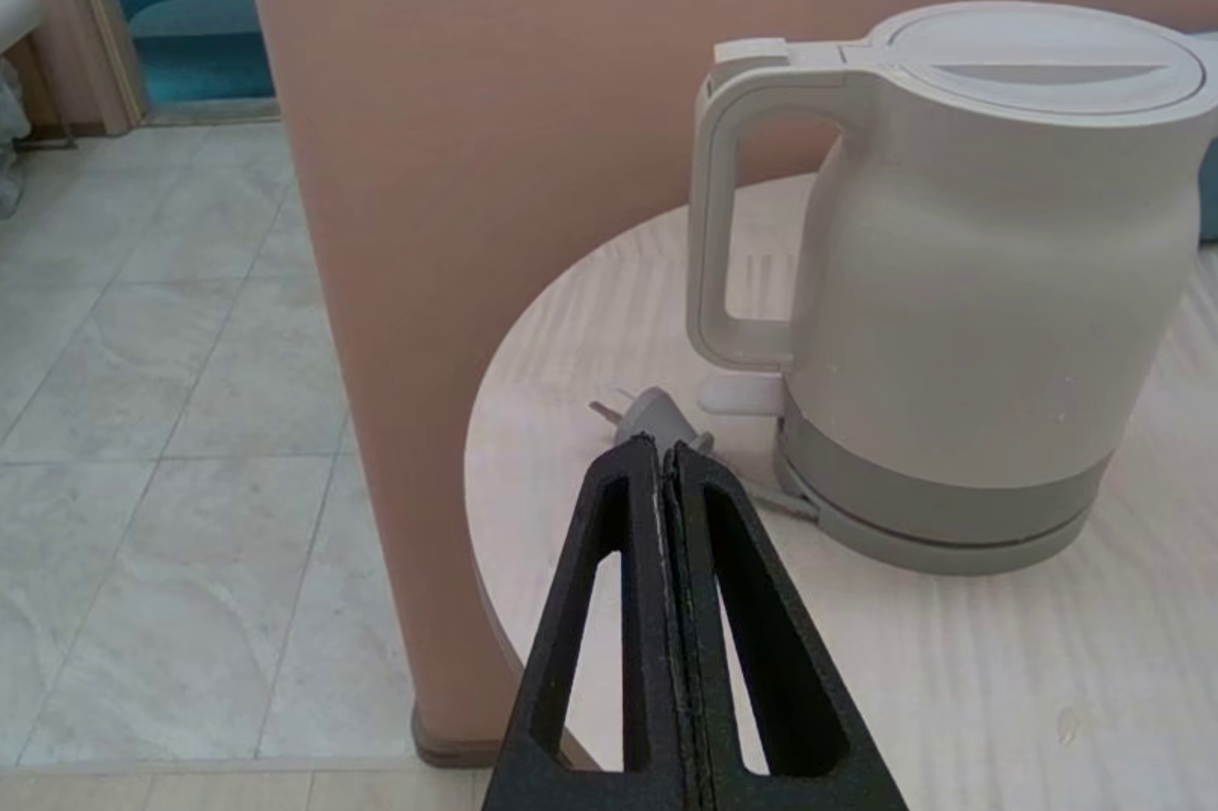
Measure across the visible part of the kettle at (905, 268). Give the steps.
Real span ~ 17.8 cm
Edge pixels: (688, 223), (1169, 324)
Span in the image = sqrt((1169 - 688)**2 + (324 - 223)**2) = 491 px
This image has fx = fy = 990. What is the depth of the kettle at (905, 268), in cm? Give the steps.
Distance = focal length * real span / span in the image = 990 * 17.8 / 491 = 35.9 cm
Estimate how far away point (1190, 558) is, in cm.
41.5
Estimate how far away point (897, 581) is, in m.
0.408
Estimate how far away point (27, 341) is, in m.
1.932
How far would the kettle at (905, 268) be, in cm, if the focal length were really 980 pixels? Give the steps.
Distance = focal length * real span / span in the image = 980 * 17.8 / 491 = 35.5 cm
